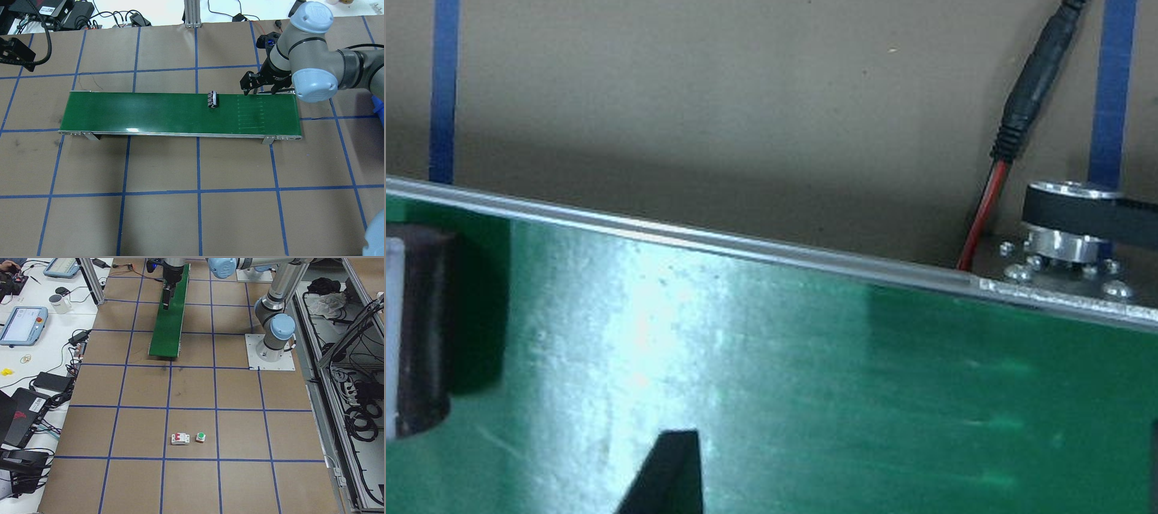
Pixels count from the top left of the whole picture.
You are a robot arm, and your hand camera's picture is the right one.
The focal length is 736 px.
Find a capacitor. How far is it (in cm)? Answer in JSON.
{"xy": [393, 336], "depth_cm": 19.5}
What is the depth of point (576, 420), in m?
0.208
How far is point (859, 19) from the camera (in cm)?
25.2
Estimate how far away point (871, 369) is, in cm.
19.3
